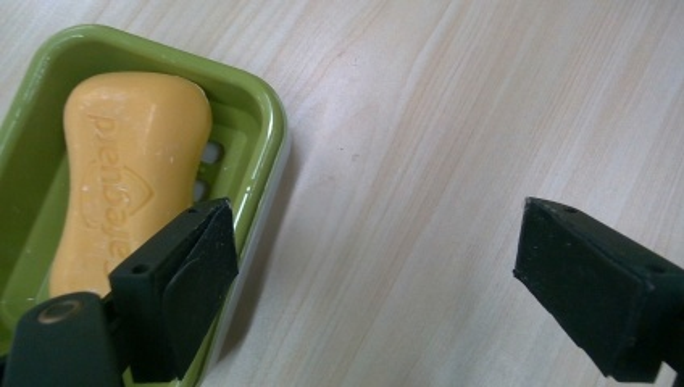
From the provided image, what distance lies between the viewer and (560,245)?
0.262ft

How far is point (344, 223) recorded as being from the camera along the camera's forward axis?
160 millimetres

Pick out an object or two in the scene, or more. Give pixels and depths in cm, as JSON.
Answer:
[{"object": "orange soap bar", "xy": [121, 176], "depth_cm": 11.4}, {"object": "green soap dish", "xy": [263, 137], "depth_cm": 12.6}]

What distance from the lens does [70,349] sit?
51 millimetres

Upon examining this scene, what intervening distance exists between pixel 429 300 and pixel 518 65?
12.3 cm

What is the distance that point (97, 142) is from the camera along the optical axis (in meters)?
0.12

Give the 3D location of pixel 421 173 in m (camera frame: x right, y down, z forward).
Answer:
(0.037, -0.010, 0.164)

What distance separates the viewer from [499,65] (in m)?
0.17

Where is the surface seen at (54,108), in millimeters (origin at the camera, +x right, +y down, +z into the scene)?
(-108, -32, 131)

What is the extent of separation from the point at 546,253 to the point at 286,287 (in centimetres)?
10.6

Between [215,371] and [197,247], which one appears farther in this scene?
[215,371]

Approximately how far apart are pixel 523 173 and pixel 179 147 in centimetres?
15.0

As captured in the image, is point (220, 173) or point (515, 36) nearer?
point (220, 173)

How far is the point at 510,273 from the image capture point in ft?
0.53

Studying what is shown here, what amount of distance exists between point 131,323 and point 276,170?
0.08 meters

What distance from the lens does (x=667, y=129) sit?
17.4 centimetres

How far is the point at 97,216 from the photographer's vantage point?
0.369 ft

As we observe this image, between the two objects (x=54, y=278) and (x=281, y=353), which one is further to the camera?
(x=281, y=353)
